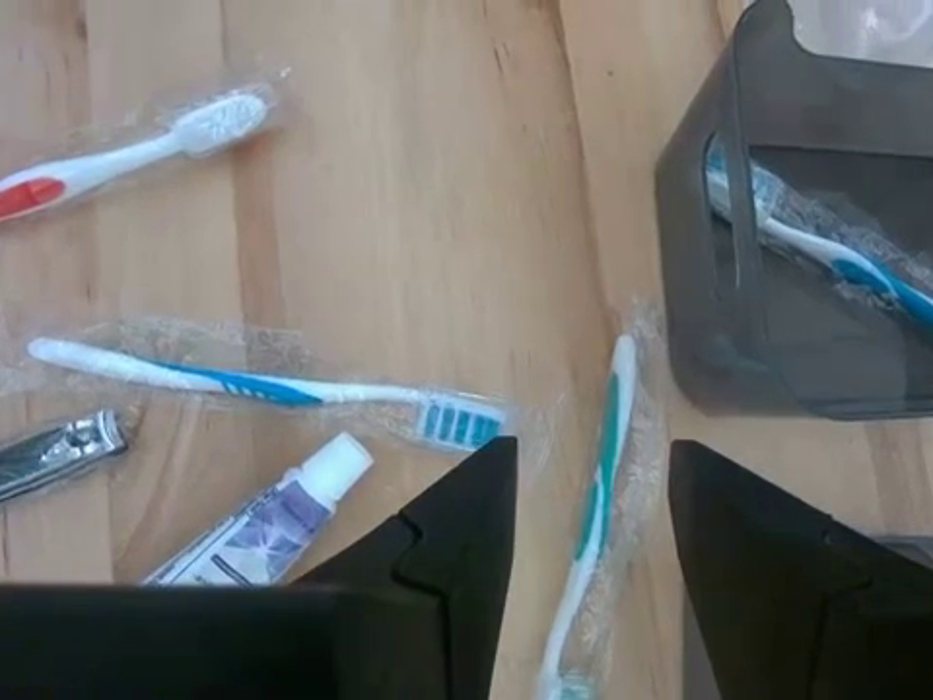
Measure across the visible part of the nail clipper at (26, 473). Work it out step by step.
Real span ≈ 1.5 cm
Opposite edges: (15, 444), (33, 490)
Apparent span = √((33 - 15)² + (490 - 444)²) = 49 px
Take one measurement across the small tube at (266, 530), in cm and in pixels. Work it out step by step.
Real span ≈ 2.4 cm
Opposite edges: (248, 505), (292, 565)
Apparent span = √((292 - 248)² + (565 - 505)²) = 74 px
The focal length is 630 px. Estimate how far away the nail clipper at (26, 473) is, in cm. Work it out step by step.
Depth = focal length × real span / apparent span = 630 × 1.5 / 49 = 19.3 cm
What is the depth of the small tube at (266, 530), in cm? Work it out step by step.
Depth = focal length × real span / apparent span = 630 × 2.4 / 74 = 20.4 cm
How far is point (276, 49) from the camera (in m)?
0.245
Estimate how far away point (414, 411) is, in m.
0.230
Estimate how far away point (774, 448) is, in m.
0.265
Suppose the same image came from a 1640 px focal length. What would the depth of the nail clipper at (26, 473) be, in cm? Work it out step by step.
Depth = focal length × real span / apparent span = 1640 × 1.5 / 49 = 50.2 cm
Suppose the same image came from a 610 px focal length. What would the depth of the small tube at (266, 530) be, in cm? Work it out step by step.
Depth = focal length × real span / apparent span = 610 × 2.4 / 74 = 19.8 cm
